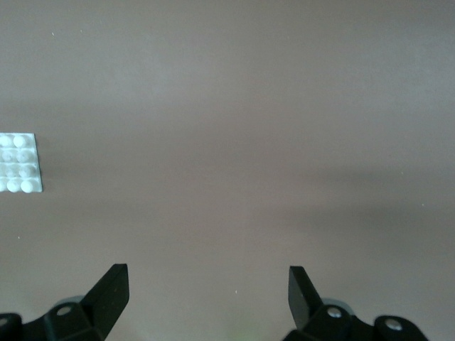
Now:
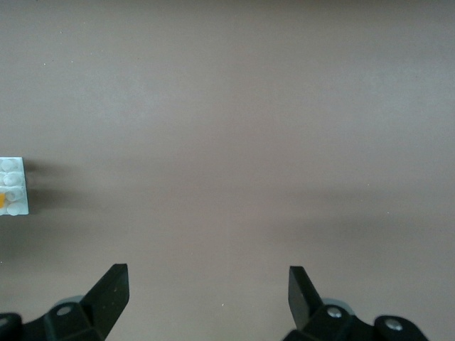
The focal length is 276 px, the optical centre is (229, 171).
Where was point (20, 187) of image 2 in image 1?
[33, 165]
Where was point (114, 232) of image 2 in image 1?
[126, 213]
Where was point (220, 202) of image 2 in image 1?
[236, 186]
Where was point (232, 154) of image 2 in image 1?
[250, 135]
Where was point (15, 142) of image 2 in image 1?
[27, 117]
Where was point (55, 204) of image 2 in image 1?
[68, 182]
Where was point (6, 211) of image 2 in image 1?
[19, 188]
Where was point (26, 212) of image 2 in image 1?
[40, 190]
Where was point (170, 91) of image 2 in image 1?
[185, 64]
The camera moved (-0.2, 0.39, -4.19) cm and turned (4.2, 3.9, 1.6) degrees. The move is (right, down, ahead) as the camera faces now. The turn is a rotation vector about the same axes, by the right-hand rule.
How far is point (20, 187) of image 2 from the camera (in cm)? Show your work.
Match in image 1: (33, 165)
Lens distortion: small
With the camera's turn undone = (33, 165) rotated by (-4.2, -3.9, -1.6) degrees = (3, 192)
Disparity in x = 3 - 20 = -17 px
Pixels from centre = 3 - 229 = -226 px
Depth = (focal length * move right - pixels from centre * move ahead) / disparity = (276 * (-0.2) - (-226) * (-4.19)) / (-17) = (-55.2 - 946.94) / (-17) = -1002.14 / (-17) = 58.9 cm
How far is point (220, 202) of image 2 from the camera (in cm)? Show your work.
Match in image 1: (236, 186)
Lens distortion: small
With the camera's turn undone = (236, 186) rotated by (-4.2, -3.9, -1.6) degrees = (218, 206)
Disparity in y = 206 - 202 = 4 px, too small to triangulate
Depth by eye ≈ 60.0 cm
